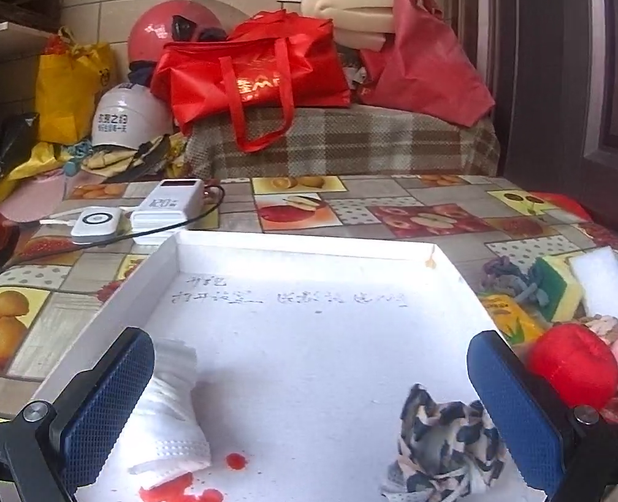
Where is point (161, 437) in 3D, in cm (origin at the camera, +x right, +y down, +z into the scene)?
(-6.7, 8.6, 14.9)

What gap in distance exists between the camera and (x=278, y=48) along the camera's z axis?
0.676 meters

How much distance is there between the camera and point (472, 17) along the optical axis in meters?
0.841

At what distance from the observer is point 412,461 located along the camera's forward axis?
13.5cm

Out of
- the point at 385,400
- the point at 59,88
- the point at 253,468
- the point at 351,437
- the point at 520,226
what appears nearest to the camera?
the point at 253,468

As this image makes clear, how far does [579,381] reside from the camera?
0.169 meters

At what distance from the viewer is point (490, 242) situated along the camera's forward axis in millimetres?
449

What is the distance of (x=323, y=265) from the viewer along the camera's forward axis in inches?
13.34

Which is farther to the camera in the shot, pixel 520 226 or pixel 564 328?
pixel 520 226

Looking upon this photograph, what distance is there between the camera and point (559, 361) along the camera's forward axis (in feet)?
0.595

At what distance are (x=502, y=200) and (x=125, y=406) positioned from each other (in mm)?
674

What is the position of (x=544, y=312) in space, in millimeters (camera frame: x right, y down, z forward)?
(218, 60, 300)

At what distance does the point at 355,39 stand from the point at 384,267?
72.3 centimetres

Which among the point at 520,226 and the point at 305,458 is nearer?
the point at 305,458

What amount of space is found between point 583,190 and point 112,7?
1.401 metres

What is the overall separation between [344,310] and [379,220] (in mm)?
228

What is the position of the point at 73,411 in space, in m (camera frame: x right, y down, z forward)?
(-0.052, 0.037, 0.067)

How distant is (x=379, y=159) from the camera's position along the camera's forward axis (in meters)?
0.810

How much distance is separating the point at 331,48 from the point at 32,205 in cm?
75.5

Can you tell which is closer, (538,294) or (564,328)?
(564,328)

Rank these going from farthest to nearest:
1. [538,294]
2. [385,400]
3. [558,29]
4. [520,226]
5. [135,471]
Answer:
[558,29] > [520,226] > [538,294] > [385,400] > [135,471]

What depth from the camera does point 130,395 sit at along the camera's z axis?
0.300 feet

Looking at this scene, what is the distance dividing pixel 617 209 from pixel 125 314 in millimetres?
977
